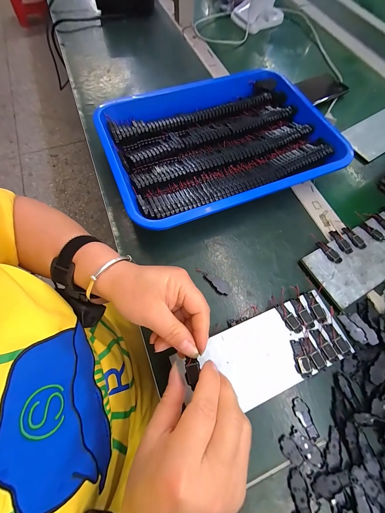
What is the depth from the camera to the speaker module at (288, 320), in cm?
25.2
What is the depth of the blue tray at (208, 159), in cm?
35.4
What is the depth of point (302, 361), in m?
0.23
